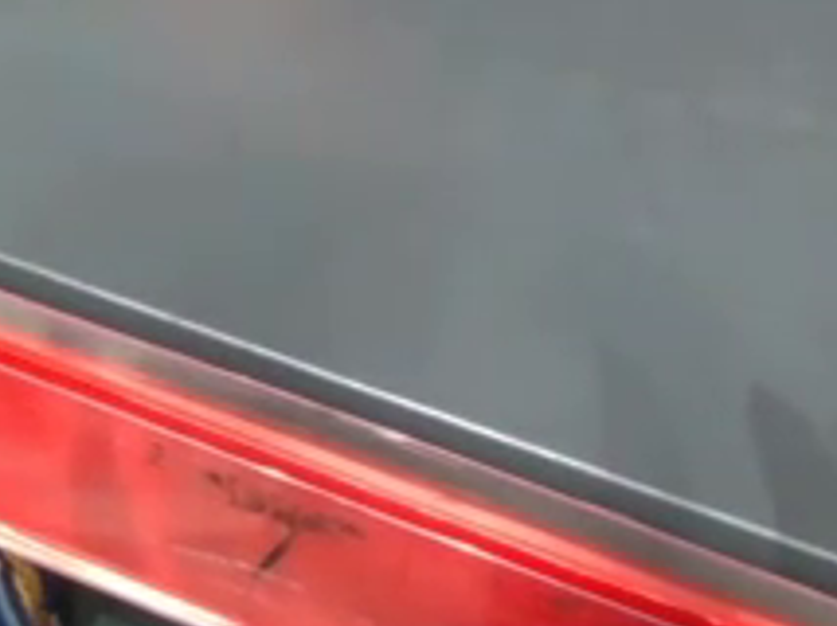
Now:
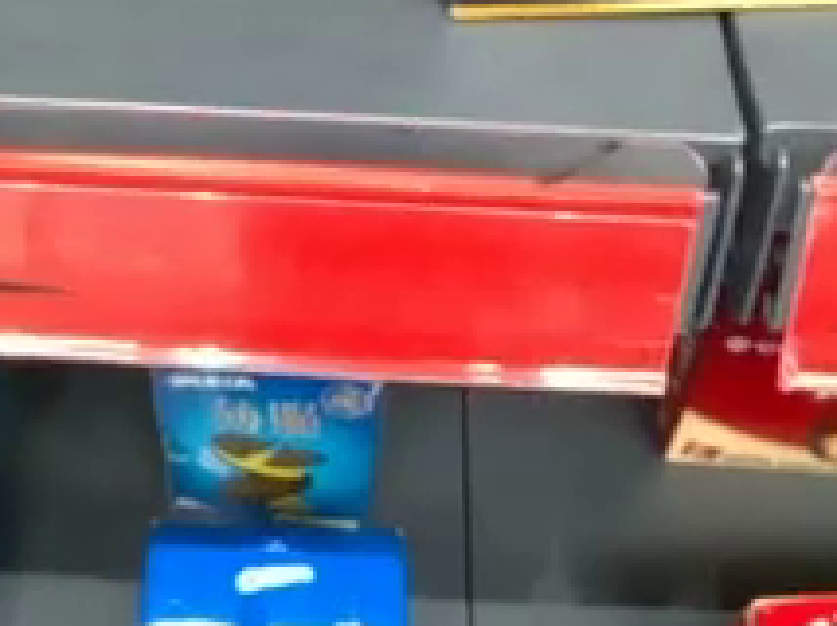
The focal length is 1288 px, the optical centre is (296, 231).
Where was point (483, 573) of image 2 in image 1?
out of view
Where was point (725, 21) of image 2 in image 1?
out of view
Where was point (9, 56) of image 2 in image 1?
out of view
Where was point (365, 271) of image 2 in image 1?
out of view
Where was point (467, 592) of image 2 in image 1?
out of view
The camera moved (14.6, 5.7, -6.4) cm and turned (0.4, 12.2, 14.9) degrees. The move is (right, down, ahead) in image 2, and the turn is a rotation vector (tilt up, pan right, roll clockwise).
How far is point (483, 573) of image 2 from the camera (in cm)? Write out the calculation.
Same point in image 1: out of view, so can't triangulate
Depth ≈ 59.8 cm
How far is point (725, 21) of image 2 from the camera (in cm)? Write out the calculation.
Same point in image 1: out of view, so can't triangulate
Depth ≈ 24.7 cm
